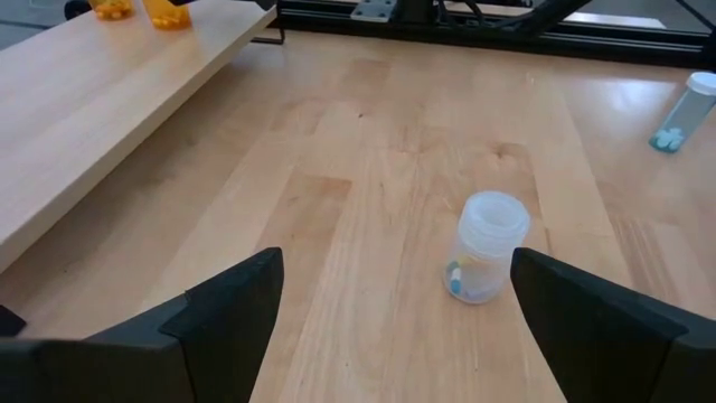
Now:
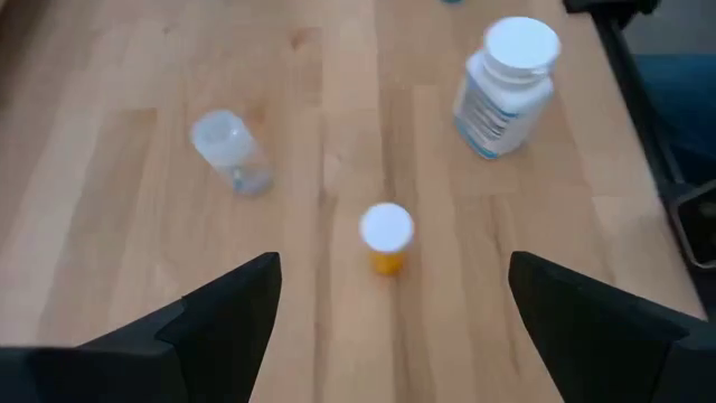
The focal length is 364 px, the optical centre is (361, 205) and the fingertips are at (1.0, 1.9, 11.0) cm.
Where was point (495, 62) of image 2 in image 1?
out of view
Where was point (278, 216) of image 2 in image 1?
[508, 336]
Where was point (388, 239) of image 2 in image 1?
out of view
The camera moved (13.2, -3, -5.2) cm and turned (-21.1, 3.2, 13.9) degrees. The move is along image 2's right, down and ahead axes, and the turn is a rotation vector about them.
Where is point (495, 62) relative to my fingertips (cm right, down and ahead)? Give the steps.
In image 1: out of view, so can't triangulate
Depth by eye ≈ 19.8 cm
Right of the camera ≈ 7.4 cm
Down from the camera ≈ -7.9 cm
Offset = (right, down, depth) - fingertips = (7.4, -7.9, 19.8) - (1.0, 1.9, 11.0) = (6.4, -9.8, 8.8) cm
Between the fingers? no
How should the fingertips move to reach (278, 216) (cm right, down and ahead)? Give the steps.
In image 1: (508, 336)
Lens distortion: small
Corrected for the turn = (508, 336) rotated by (21.1, -3.2, -13.9) degrees = (489, 163)
Disparity in x = 489 - 278 = 211 px
Pixels from centre = 489 - 361 = 128 px
Depth = (focal length · move right - pixels from centre · move ahead) / disparity = (364 · 13.2 - 128 · (-5.2)) / 211 = (4804.8 - (-665.6)) / 211 = 5470.4 / 211 = 25.9 cm
Right of the camera = (x - centre x) · depth / focal length = (278 - 361) · 25.9 / 364 = -5.9 cm
Down from the camera = (y - centre y) · depth / focal length = (216 - 205) · 25.9 / 364 = 0.8 cm
Offset = (right, down, depth) - fingertips = (-5.9, 0.8, 25.9) - (1.0, 1.9, 11.0) = (-6.9, -1.1, 14.9) cm
Between the fingers? no
